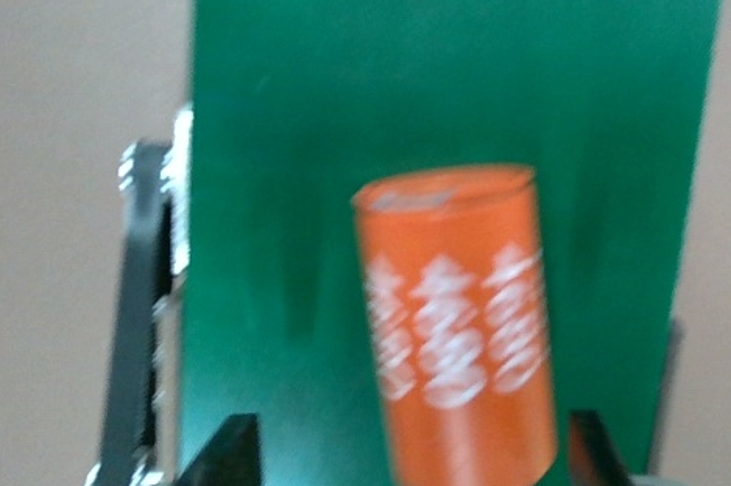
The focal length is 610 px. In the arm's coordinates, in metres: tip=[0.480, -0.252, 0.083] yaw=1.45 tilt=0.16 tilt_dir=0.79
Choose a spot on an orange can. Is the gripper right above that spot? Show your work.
Orange can: at (448, 235)
Spot straight below the gripper: (417, 432)
Offset right in the image: about 0.008 m
Offset up in the image: about 0.059 m
Image right, in the arm's axes = (cos(yaw), sin(yaw)) = (cos(1.45), sin(1.45)) = (0.121, 0.993)
Image up, in the arm's axes = (-sin(yaw), cos(yaw)) = (-0.993, 0.121)
Move = offset right * image right + offset up * image up = 0.008 * (0.121, 0.993) + 0.059 * (-0.993, 0.121) = (-0.058, 0.015) m
Goal = tip + move = (0.480, -0.252) + (-0.058, 0.015) = (0.422, -0.237) m
Distance to move = sqrt((-0.058)^2 + 0.015^2) = 0.060 m
Lined up (within 0.02 m)? 0.060 >= 0.02, so no
